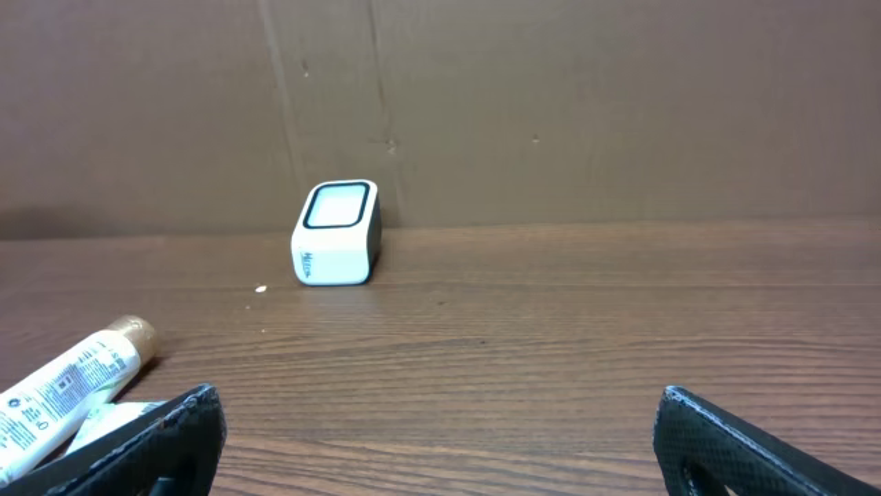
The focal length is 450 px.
Prompt: Which way should the end effector shift to line up with the tube at <47, 404>, left or right?
Response: left

